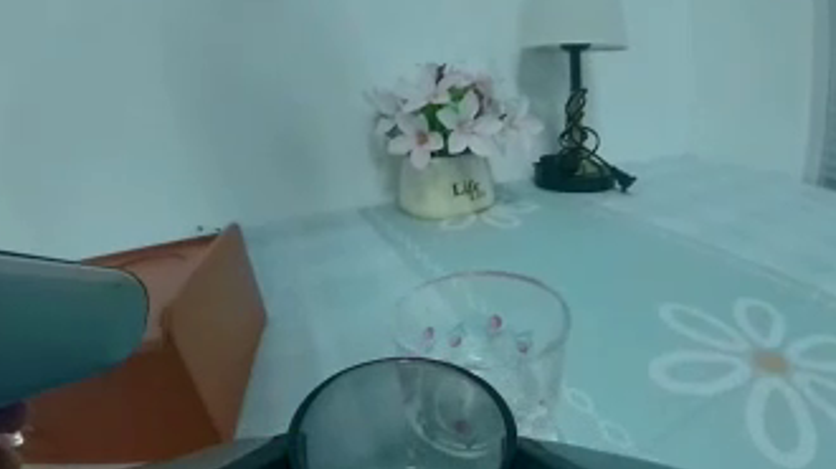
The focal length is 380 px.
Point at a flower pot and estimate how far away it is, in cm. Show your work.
Position in the image: (452, 166)
Opposite edges: (396, 186), (492, 186)
Size in the image = 492 - 396 = 96 px
Actual size ≈ 12.2 cm
Depth = focal length × actual size / size in the image = 380 × 12.2 / 96 = 48.3 cm
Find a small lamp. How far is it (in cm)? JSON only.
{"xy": [573, 24], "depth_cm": 44.1}
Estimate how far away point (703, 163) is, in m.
0.646
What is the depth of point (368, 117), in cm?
51.6
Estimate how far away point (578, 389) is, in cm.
19.2
